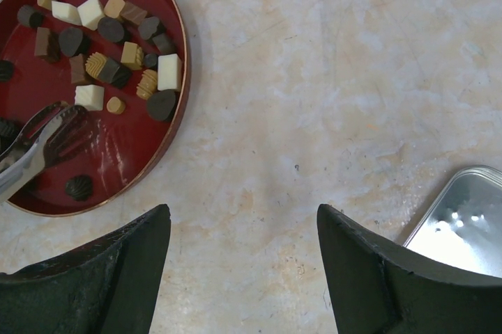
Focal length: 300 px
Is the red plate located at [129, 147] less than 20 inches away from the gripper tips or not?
Yes.
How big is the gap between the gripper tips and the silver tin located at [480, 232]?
20.7 centimetres.
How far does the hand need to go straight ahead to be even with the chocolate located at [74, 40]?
24.9 centimetres.
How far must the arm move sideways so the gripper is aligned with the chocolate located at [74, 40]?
Left by 19.6 centimetres.
